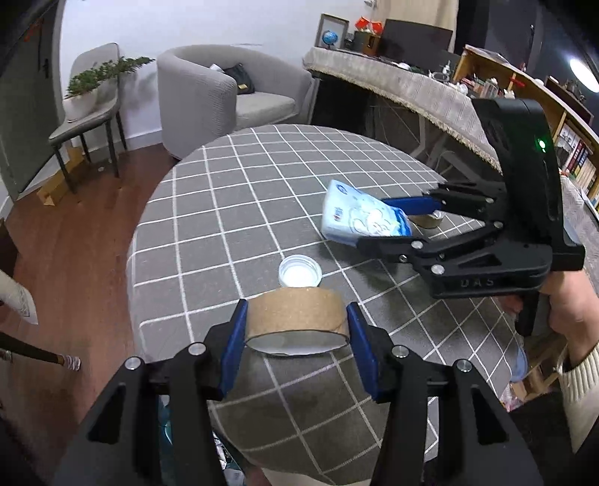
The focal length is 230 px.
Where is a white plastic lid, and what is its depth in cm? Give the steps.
Position in the image: (298, 270)
Opposite edges: (279, 270), (321, 270)
Size in the image = 321 - 279 = 42 px
Physical size ≈ 3.1 cm
Depth = focal length × physical size / size in the image = 230 × 3.1 / 42 = 17.0 cm
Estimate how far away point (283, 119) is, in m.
1.036
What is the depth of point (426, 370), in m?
0.061
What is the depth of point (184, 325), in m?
0.132
